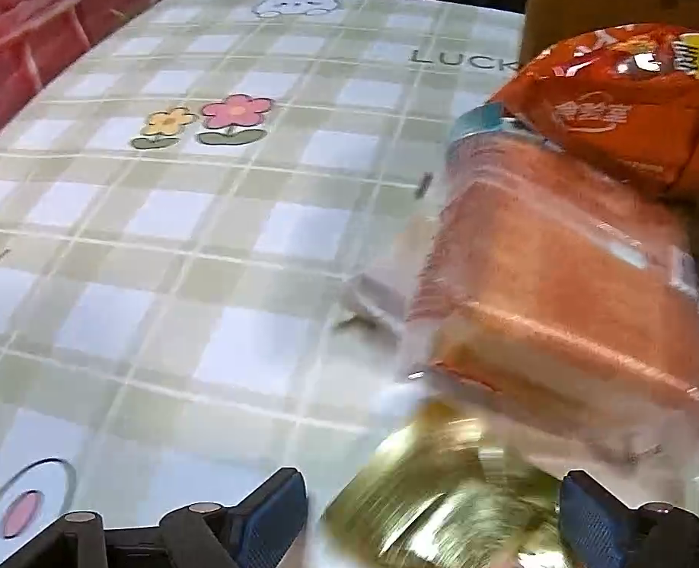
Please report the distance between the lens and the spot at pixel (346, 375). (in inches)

Maybe 7.7 in.

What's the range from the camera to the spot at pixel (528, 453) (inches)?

About 6.5 in from the camera.

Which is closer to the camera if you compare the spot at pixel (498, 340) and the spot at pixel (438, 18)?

The spot at pixel (498, 340), it seems.

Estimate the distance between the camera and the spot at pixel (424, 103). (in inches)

12.5 in, roughly.

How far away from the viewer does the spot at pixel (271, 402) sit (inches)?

I'd say 7.5 in.

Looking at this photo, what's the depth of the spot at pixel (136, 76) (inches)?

Estimated at 14.5 in.

